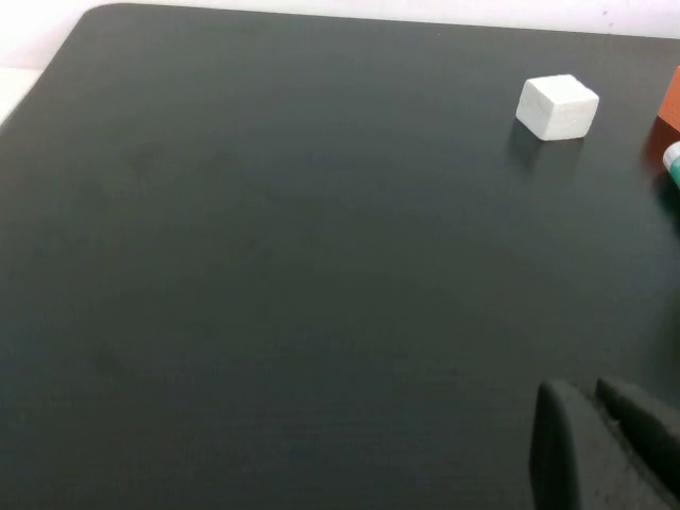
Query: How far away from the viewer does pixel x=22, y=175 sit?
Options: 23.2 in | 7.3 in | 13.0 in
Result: 13.0 in
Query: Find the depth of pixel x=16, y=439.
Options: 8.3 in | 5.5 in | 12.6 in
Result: 8.3 in
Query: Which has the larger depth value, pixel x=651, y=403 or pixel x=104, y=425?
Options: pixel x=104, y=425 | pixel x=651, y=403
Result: pixel x=104, y=425
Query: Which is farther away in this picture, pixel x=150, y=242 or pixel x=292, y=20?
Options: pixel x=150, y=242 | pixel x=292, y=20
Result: pixel x=292, y=20
